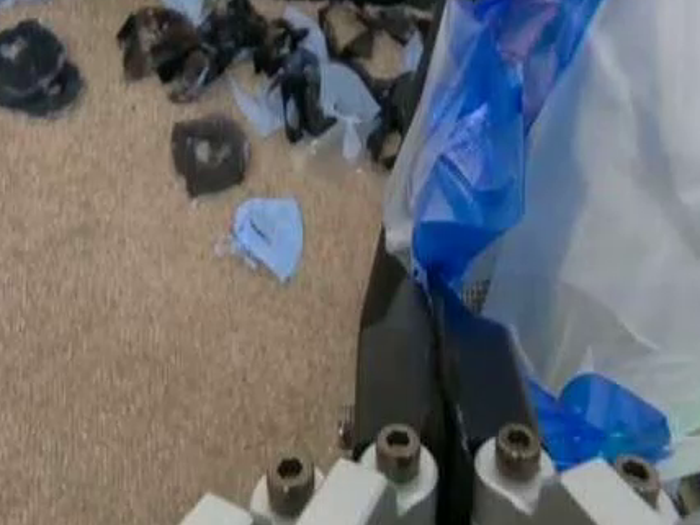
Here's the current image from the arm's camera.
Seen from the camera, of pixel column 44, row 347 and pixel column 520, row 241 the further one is pixel column 44, row 347.
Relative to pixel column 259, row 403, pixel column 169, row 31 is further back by 11 cm.
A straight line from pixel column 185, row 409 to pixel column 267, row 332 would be 7 cm long.
